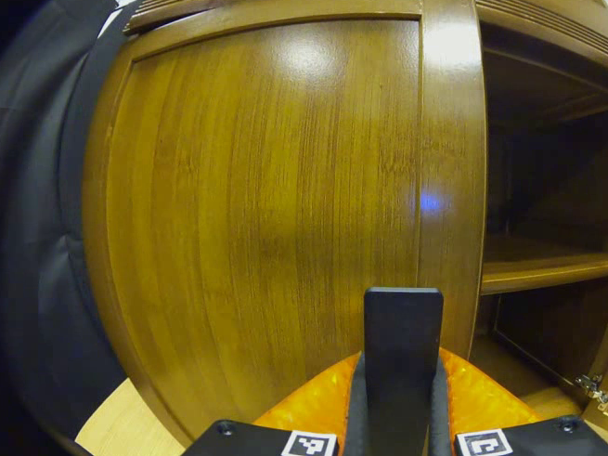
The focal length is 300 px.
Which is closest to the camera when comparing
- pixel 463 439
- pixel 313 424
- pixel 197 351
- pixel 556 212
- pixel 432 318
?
pixel 463 439

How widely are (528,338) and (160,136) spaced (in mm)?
641

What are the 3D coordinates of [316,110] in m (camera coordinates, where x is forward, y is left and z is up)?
(0.157, -0.003, 0.074)

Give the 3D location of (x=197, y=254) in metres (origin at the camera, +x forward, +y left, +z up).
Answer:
(0.185, 0.071, -0.019)

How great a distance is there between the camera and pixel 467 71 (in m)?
0.127

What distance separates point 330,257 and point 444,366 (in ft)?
0.294

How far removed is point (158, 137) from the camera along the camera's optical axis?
0.601 feet

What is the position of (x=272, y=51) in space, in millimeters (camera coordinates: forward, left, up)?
(157, 29, 123)

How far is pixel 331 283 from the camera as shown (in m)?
0.169

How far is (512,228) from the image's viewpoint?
445mm

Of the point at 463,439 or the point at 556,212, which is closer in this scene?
the point at 463,439

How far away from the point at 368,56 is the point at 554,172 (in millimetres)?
386

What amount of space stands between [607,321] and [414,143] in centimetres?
37.2

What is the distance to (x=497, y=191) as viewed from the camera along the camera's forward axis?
463mm

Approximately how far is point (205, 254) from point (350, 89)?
5.56 inches

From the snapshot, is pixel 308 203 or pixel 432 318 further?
pixel 308 203

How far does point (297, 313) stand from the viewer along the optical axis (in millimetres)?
175

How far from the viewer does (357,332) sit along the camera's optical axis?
165 millimetres

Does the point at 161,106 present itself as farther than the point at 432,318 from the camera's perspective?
Yes

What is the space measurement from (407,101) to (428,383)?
0.531 ft

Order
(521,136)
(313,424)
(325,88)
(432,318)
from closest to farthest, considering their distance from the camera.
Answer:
(313,424) → (432,318) → (325,88) → (521,136)

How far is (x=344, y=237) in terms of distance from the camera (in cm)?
16.4

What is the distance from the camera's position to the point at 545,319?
358 millimetres
